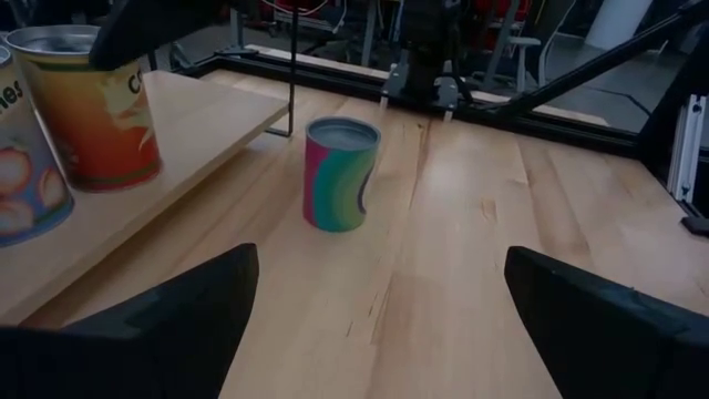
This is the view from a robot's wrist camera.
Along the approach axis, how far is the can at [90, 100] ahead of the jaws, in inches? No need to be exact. 5 in
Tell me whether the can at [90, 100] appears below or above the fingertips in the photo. Above
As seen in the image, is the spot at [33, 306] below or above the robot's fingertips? Below
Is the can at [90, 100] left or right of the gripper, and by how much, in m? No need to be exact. Left by 0.17 m
